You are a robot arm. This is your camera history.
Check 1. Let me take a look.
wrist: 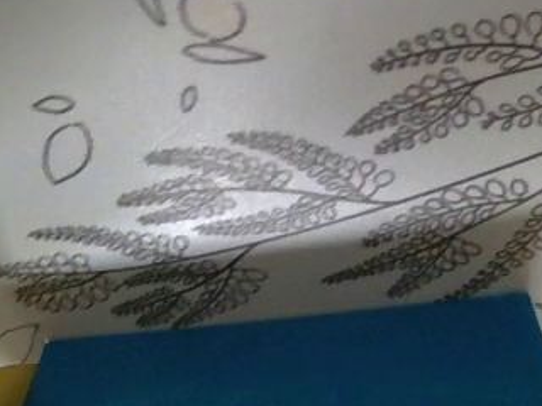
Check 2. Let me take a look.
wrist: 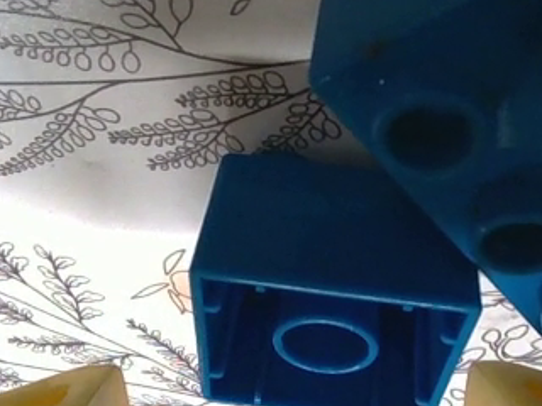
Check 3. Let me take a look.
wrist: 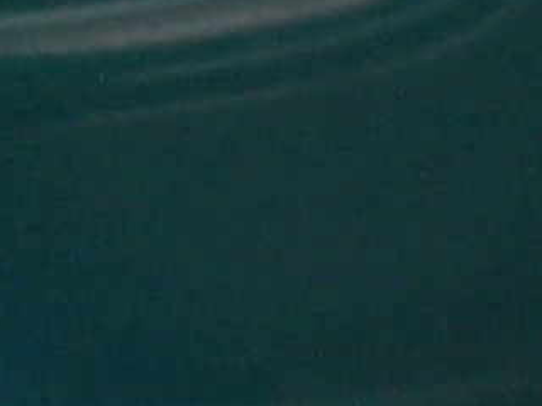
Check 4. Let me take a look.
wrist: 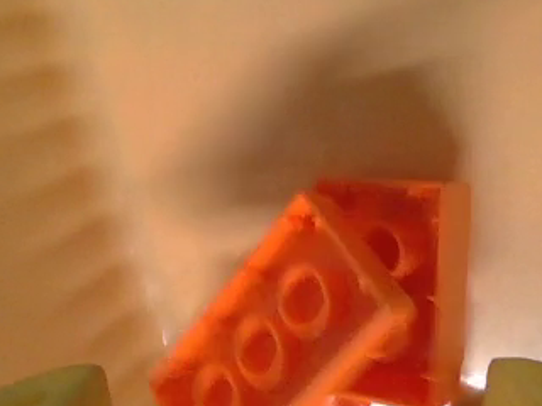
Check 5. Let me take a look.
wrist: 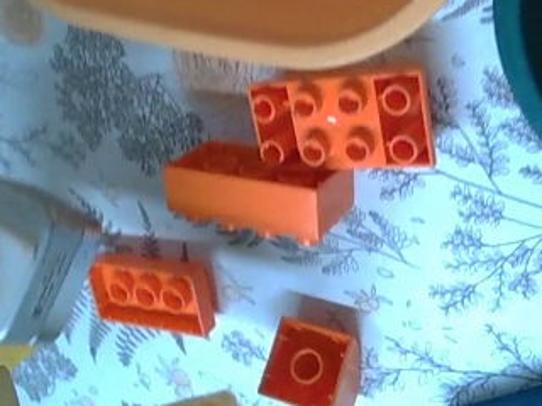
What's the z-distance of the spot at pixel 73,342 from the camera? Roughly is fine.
371 mm.
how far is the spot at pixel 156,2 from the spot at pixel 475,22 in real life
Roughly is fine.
99 mm.
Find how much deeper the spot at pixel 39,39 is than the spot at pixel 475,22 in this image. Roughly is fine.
95 mm.
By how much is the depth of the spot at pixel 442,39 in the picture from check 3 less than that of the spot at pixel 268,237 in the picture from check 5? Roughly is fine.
208 mm.
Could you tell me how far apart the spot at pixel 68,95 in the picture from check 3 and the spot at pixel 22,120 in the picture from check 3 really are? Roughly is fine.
6 mm.
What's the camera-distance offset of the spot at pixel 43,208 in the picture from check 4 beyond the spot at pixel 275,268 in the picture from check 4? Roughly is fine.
33 mm.
